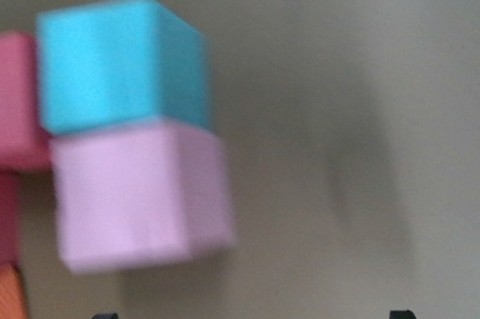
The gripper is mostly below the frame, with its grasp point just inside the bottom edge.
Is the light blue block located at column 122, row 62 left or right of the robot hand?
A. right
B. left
B.

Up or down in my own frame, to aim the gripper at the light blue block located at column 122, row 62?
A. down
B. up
B.

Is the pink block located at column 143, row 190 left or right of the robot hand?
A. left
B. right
A.

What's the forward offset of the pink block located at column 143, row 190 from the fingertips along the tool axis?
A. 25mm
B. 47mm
B.

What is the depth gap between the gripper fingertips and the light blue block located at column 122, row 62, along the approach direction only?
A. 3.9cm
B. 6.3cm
B.

